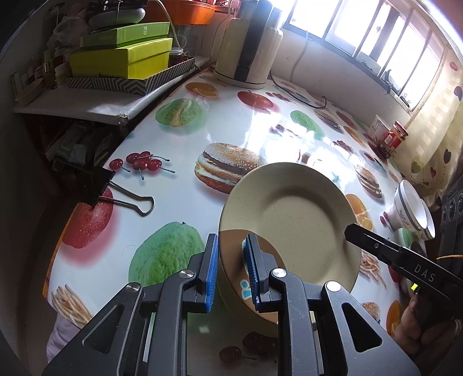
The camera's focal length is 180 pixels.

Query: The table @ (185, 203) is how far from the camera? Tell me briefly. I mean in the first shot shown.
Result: The scene depth at the table @ (185, 203) is 7.2 inches.
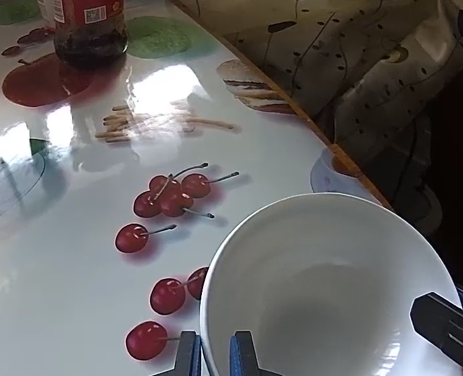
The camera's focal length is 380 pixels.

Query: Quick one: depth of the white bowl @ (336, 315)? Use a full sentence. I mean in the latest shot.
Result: The camera is separated from the white bowl @ (336, 315) by 6.3 inches.
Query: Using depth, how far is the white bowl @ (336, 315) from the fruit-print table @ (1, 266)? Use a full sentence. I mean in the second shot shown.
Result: The actual distance between the white bowl @ (336, 315) and the fruit-print table @ (1, 266) is close to 7.0 inches.
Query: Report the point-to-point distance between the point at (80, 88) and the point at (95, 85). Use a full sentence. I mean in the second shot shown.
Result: The actual distance between the point at (80, 88) and the point at (95, 85) is close to 0.4 inches.
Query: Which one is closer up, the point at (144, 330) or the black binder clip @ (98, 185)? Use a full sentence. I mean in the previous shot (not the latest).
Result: For the point at (144, 330) versus the black binder clip @ (98, 185), closer to the camera is the point at (144, 330).
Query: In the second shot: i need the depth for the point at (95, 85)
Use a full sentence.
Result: Relative to the camera, the point at (95, 85) sits at a depth of 10.9 inches.
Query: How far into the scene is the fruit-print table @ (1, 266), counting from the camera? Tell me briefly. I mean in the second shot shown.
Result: The scene depth at the fruit-print table @ (1, 266) is 6.9 inches.
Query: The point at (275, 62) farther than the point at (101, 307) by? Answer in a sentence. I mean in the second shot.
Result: The depth of the point at (275, 62) minus the depth of the point at (101, 307) comes out to 10.7 inches.
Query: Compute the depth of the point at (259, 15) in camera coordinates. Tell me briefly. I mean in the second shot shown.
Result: The scene depth at the point at (259, 15) is 16.5 inches.
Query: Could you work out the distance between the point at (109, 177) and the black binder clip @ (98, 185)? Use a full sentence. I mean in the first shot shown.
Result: The vector from the point at (109, 177) to the black binder clip @ (98, 185) has a length of 0.7 inches.
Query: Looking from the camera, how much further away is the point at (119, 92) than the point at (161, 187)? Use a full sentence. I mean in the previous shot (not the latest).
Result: Along the optical axis, the point at (119, 92) is offset behind the point at (161, 187) by 3.7 inches.
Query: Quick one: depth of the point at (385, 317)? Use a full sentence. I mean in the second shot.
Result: Along the camera's viewing axis, the point at (385, 317) is 6.0 inches out.
